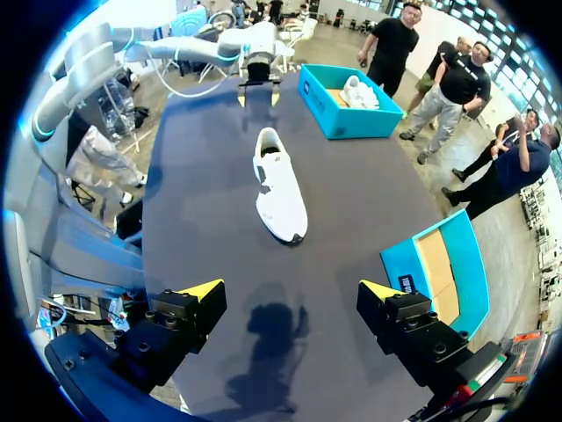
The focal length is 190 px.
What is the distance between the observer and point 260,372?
1.034 ft

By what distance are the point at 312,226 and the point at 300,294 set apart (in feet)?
0.564

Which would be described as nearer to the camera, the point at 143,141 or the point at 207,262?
the point at 207,262

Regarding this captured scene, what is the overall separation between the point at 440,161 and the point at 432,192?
71.5cm

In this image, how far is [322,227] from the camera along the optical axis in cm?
47.3

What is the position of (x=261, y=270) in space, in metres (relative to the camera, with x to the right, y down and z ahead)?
(-0.074, 0.127, 0.416)

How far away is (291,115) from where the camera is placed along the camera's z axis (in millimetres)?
635

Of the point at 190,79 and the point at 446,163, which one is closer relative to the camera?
the point at 446,163

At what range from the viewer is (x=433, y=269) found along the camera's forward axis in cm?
44.7

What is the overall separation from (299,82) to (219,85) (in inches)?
16.09

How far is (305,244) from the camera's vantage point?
0.451 m

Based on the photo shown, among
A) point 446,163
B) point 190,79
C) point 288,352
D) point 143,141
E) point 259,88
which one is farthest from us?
point 190,79

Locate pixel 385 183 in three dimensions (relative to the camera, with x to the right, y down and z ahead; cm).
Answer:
(30.6, -10.9, 55.4)

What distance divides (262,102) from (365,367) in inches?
38.41

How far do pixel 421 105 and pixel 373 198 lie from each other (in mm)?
1911

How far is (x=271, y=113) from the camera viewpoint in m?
0.630

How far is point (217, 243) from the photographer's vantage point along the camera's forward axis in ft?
1.407

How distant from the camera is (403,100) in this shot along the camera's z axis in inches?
92.72

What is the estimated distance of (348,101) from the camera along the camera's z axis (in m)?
0.679

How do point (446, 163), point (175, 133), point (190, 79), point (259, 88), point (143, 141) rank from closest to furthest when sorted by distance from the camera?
point (175, 133), point (259, 88), point (143, 141), point (446, 163), point (190, 79)

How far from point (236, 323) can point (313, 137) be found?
0.602m

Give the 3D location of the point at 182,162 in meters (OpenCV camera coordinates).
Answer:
(-0.363, -0.176, 0.510)

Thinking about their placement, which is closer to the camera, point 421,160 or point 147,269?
point 147,269
